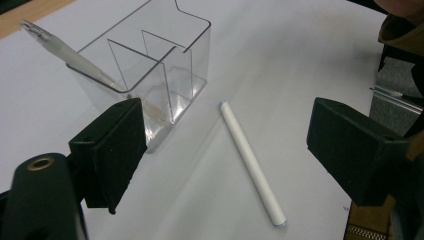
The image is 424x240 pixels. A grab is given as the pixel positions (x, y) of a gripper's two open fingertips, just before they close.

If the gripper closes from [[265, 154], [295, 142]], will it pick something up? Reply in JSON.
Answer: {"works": false, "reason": "misses"}

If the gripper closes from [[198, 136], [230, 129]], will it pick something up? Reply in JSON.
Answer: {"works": false, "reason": "finger_hits_object"}

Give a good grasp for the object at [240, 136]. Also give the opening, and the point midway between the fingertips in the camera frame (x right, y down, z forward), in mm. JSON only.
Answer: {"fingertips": [[231, 159], [260, 150]], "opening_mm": 34, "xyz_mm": [37, 38, 237]}

